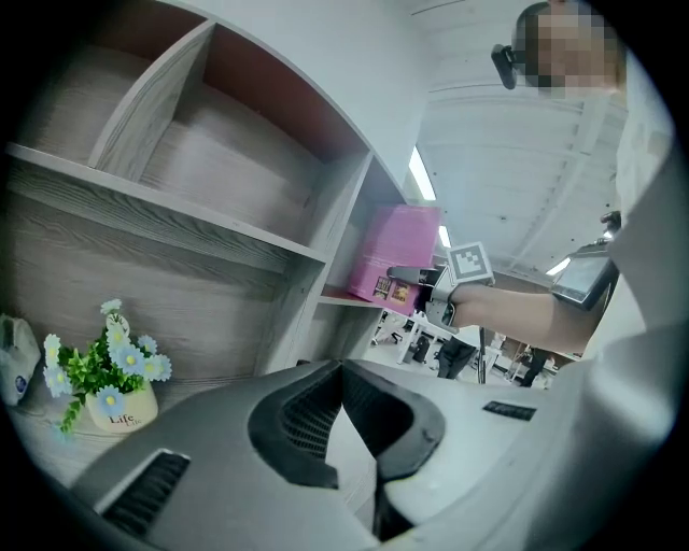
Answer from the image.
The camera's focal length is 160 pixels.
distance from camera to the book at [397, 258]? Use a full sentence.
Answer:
In this image, the depth of the book at [397, 258] is roughly 0.351 m.
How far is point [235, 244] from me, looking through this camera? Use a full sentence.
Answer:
The distance between the lens and point [235, 244] is 0.248 m.
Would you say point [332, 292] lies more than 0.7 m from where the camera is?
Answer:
Nope.
